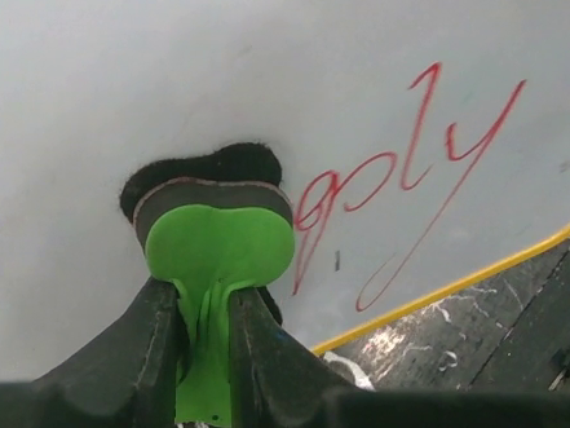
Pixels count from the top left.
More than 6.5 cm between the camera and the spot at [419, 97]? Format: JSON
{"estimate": true}

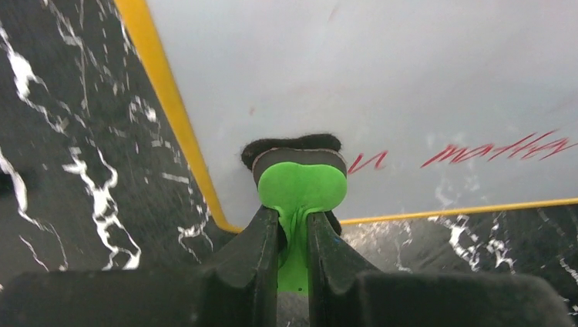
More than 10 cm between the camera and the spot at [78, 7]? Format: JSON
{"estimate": true}

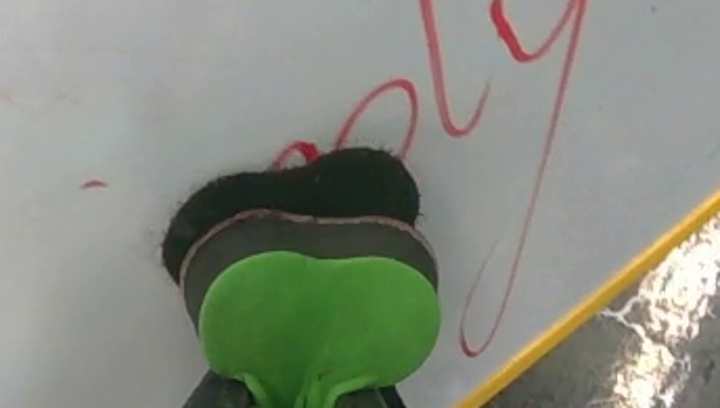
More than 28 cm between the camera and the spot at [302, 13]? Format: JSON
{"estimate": false}

